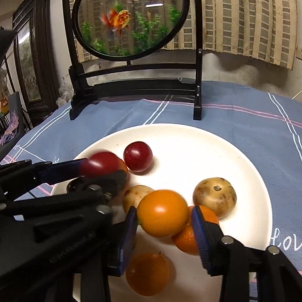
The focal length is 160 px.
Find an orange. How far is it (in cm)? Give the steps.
Location: (162, 213)
Edge pixels: (139, 224), (186, 202)
Apparent size = sqrt((186 - 139)**2 + (224 - 202)**2) = 52 px
True size ~ 3.4 cm
Depth = focal length * true size / apparent size = 160 * 3.4 / 52 = 10.5 cm
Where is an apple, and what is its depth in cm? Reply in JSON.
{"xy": [101, 164], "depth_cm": 14.5}
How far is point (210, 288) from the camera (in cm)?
10.7
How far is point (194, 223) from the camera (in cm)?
10.3
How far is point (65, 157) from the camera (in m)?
0.238
